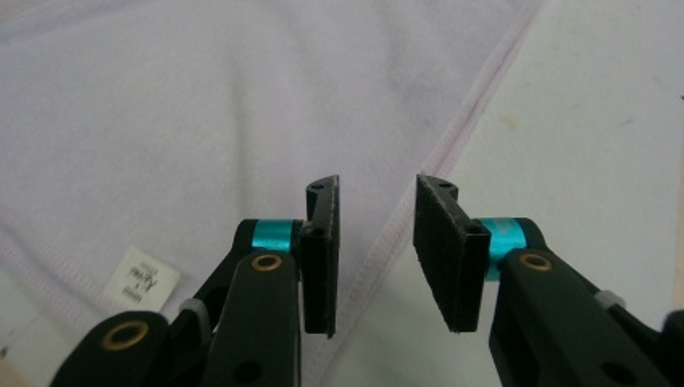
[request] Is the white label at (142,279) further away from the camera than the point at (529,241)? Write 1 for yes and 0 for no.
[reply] 1
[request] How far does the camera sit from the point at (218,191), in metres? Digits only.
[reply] 0.162
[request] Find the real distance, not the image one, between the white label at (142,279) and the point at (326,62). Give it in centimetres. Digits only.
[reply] 15.5
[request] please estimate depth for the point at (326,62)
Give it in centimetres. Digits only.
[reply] 21.5
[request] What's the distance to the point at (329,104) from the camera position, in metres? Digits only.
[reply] 0.192
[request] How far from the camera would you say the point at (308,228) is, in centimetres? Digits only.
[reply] 7.6
